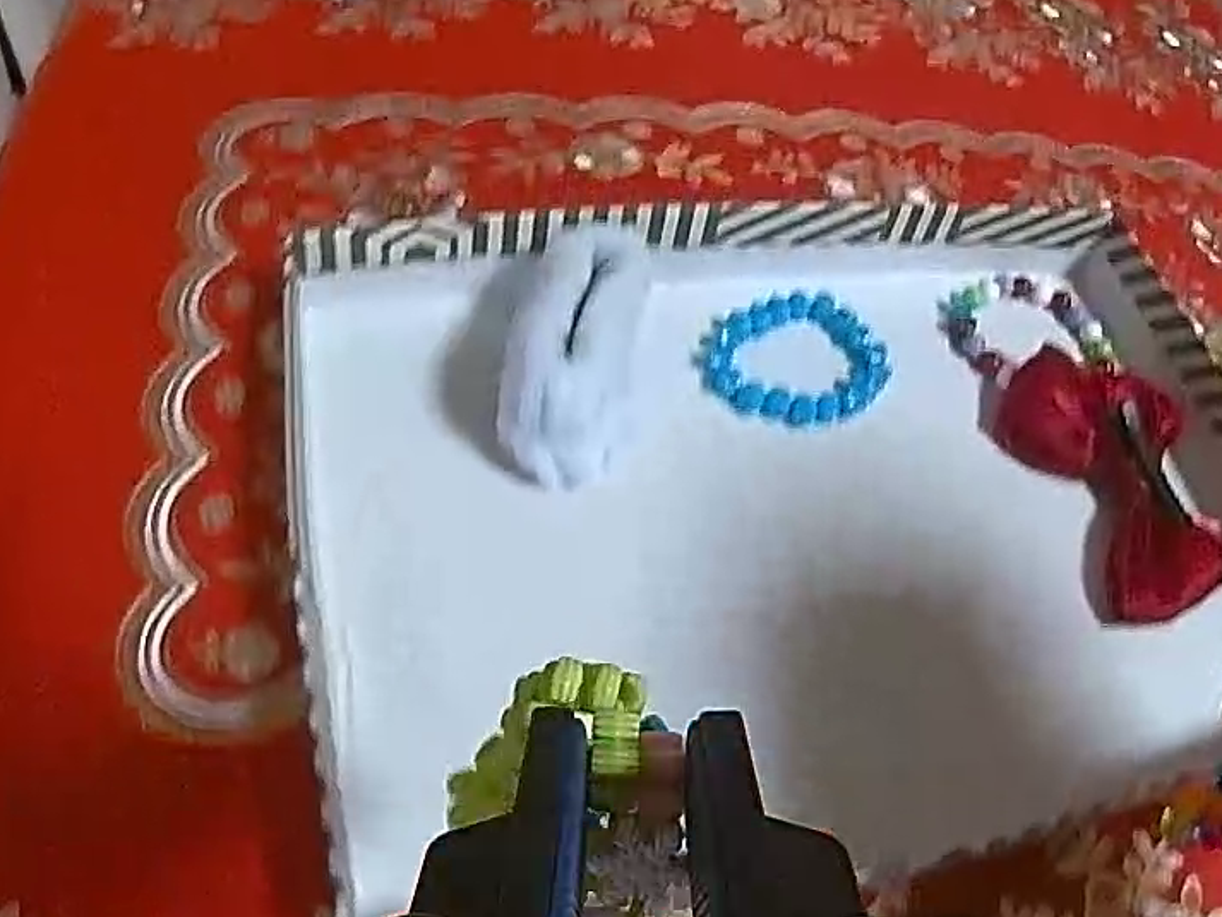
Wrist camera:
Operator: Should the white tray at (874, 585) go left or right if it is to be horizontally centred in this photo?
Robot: Left.
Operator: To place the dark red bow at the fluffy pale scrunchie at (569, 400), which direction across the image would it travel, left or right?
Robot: Left.
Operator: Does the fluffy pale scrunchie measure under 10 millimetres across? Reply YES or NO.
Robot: NO.
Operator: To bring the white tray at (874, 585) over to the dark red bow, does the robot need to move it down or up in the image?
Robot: Up.
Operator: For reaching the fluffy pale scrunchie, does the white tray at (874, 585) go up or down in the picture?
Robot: Up.
